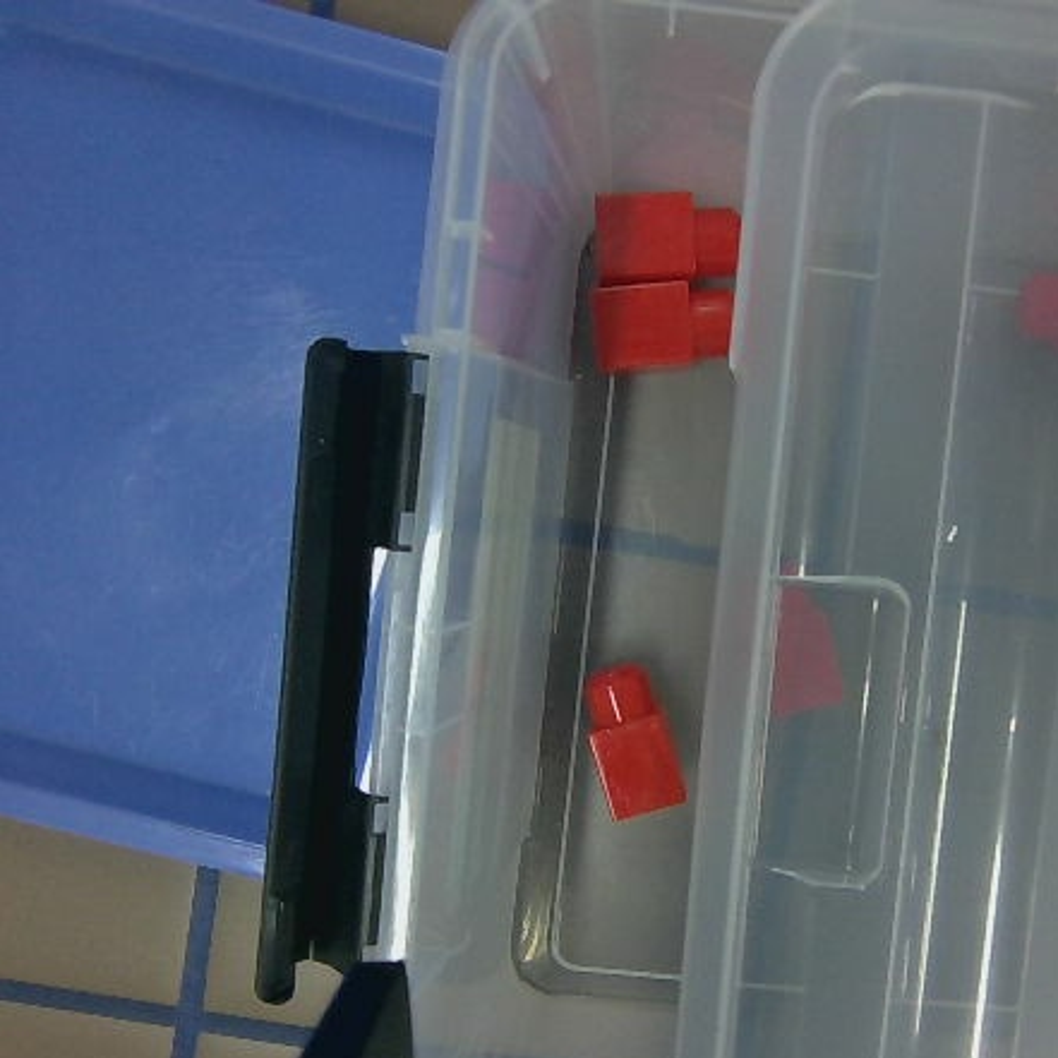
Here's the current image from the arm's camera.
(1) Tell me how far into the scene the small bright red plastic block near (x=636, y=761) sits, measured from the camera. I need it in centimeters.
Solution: Maybe 43.1cm.
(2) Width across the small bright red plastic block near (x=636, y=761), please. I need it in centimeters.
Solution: The small bright red plastic block near (x=636, y=761): about 3.0cm.
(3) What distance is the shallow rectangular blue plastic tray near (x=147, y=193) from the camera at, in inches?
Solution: 17.6in or so.
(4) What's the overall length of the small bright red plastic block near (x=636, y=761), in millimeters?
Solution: Looks like 58mm.
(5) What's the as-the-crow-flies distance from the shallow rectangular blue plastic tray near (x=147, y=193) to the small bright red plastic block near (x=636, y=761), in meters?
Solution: It's about 0.300m.
